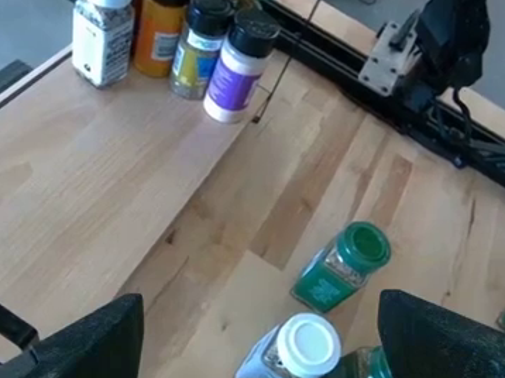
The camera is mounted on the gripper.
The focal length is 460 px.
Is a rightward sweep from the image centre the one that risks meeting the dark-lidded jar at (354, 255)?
Yes.
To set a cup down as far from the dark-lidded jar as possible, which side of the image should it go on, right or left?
Left.
